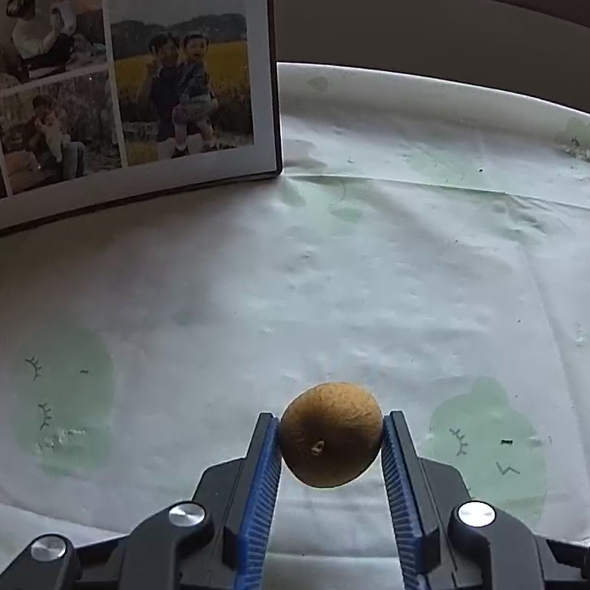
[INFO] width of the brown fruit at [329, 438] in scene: 2.6 centimetres
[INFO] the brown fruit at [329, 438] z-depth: 10.9 centimetres
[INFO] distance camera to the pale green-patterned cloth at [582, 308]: 19.5 centimetres
